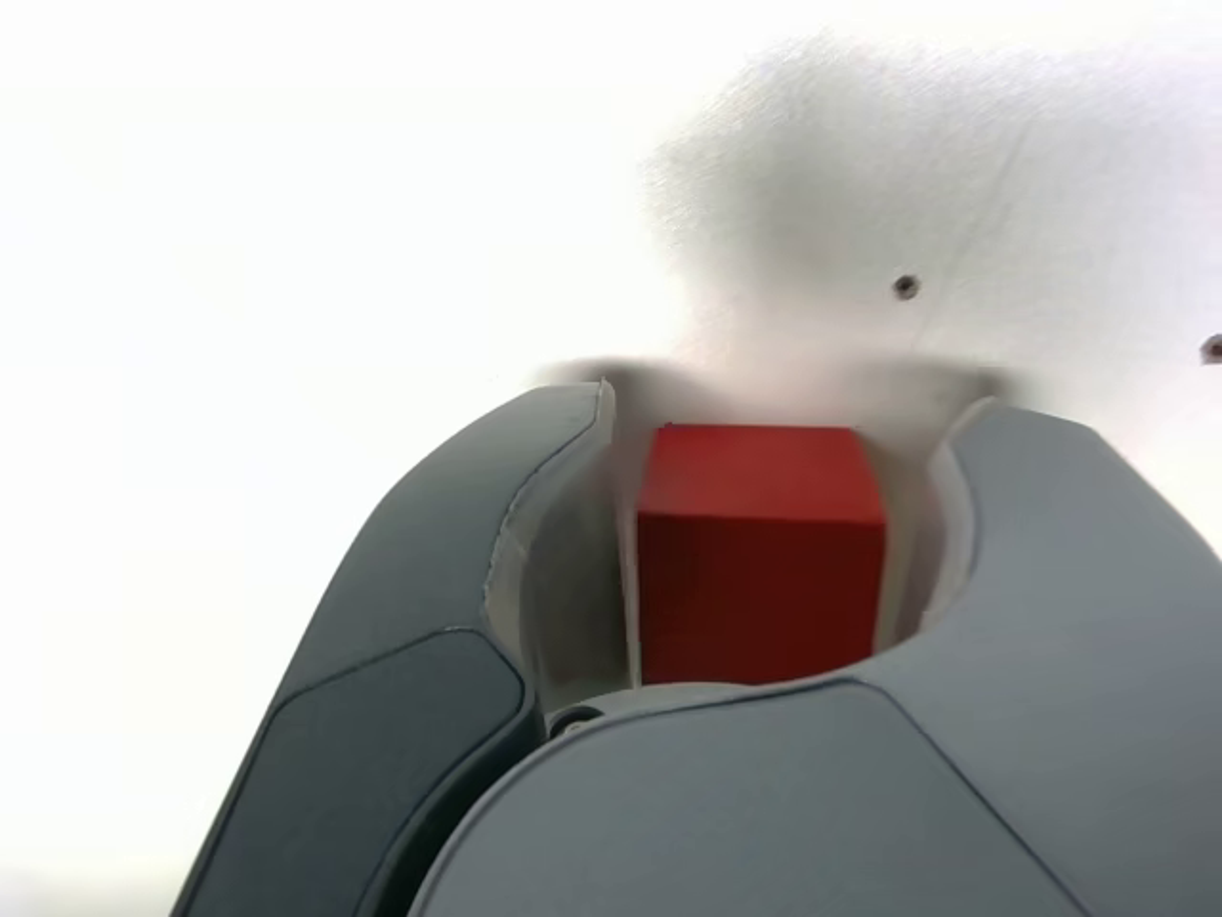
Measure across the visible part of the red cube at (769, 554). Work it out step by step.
Actual size ≈ 4.0 cm
Edge pixels: (638, 554), (884, 554)
Size in the image = 884 - 638 = 246 px
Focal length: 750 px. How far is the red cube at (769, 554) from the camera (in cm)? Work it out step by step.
Distance = focal length · actual size / size in the image = 750 · 4.0 / 246 = 12.2 cm
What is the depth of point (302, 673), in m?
0.07
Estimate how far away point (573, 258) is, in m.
0.15
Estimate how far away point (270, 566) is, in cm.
18.9
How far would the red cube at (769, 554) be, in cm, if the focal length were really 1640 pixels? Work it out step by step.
Distance = focal length · actual size / size in the image = 1640 · 4.0 / 246 = 26.7 cm
